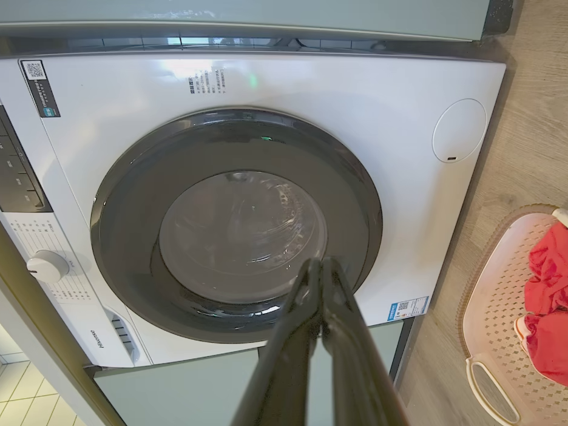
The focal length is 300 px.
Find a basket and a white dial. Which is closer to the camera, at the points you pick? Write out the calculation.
Basket: pixel (553, 413), depth ≈ 39.6 cm
White dial: pixel (48, 267), depth ≈ 48.4 cm
Depths: 39.6 < 48.4
Closer to the camera: basket
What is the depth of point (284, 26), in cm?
41.1
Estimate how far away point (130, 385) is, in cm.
68.6
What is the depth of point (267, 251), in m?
0.60
